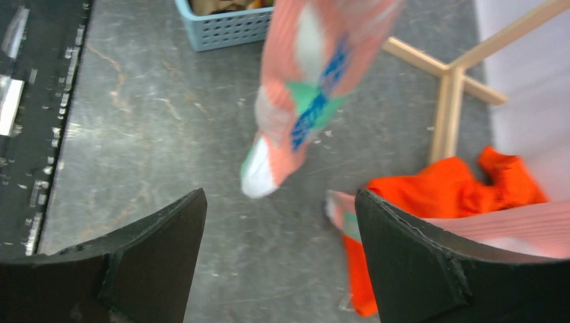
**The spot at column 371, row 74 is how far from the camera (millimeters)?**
The depth of the spot at column 371, row 74 is 506 millimeters.

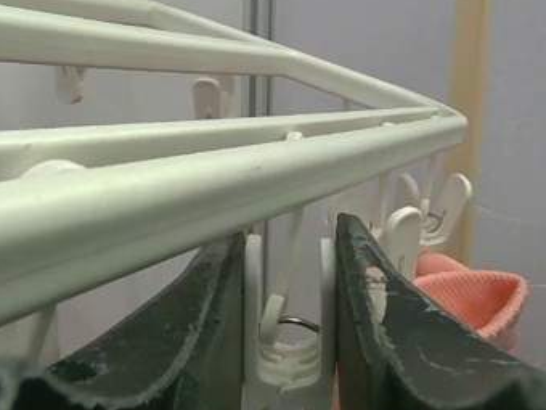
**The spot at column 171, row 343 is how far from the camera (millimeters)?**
The depth of the spot at column 171, row 343 is 84 millimeters.

